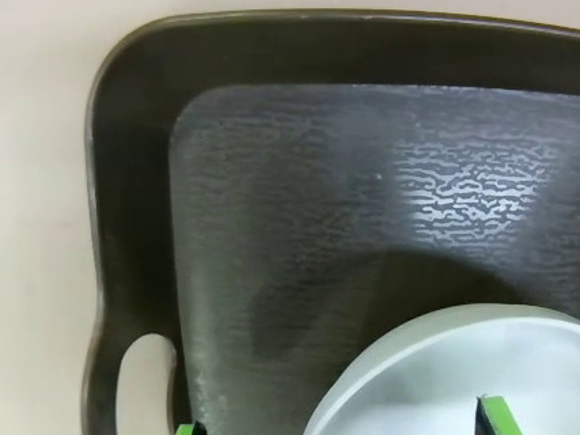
Tell me the distance from the viewpoint to the point at (531, 93). Answer: 15.0 cm
What's the as-the-crow-flies distance from the white bowl at (495, 364) to the point at (50, 204)? Answer: 16.1 cm
Not the pixel distance, the real one: how far is the point at (571, 344) from the point at (353, 46)? Answer: 12.4 cm
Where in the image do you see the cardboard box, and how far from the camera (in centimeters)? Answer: not in this picture
